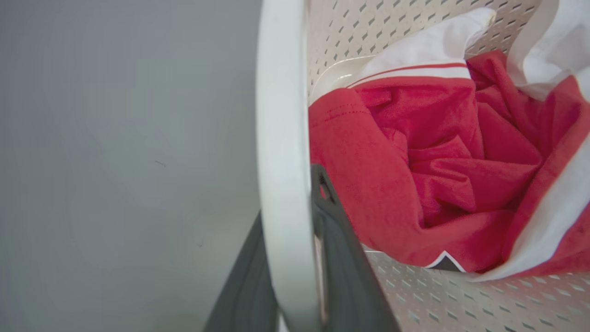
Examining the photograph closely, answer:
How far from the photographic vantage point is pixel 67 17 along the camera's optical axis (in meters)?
0.34

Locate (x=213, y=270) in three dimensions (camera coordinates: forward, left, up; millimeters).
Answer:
(322, 118, -166)

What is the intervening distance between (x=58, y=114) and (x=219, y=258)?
1.081 feet

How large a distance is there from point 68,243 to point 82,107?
203 millimetres

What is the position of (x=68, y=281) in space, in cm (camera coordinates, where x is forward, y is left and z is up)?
(30.2, 32.6, -18.1)

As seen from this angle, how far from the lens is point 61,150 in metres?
0.32

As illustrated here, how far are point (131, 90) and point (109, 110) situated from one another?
45 millimetres

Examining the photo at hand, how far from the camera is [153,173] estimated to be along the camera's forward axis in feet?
1.08

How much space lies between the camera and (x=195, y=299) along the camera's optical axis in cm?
31.6

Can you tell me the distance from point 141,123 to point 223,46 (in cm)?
17.5

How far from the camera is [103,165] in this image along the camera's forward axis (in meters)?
0.32

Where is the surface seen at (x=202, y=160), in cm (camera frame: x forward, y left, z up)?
(33.6, 13.7, -0.5)

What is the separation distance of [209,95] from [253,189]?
6.30 inches

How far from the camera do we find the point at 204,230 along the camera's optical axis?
1.071ft

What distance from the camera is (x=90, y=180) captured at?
0.32m

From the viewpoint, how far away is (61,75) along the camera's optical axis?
1.083 feet

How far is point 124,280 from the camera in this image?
0.31 meters

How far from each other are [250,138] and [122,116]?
0.639 ft
